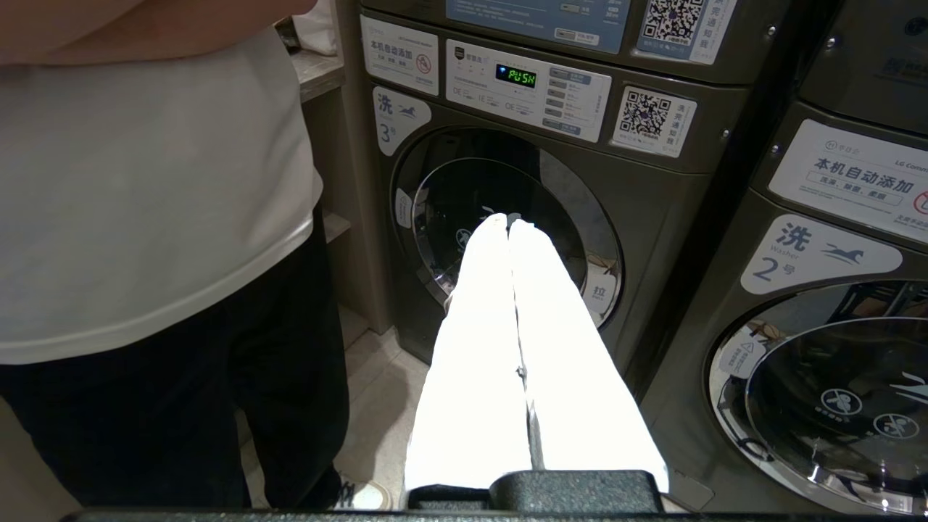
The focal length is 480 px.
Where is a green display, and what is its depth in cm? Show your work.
Pixel: (510, 75)
Edge pixels: (497, 71), (535, 81)
Apparent size = √((535 − 497)² + (81 − 71)²) = 39 px
True size ≈ 6.6 cm
Depth = focal length × true size / apparent size = 480 × 6.6 / 39 = 81.2 cm
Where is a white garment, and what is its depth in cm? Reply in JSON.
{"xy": [111, 233], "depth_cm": 36.4}
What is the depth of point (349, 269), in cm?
147.8
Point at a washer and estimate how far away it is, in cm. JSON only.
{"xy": [507, 136], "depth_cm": 84.3}
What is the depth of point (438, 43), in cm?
80.5
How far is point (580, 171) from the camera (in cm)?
80.7
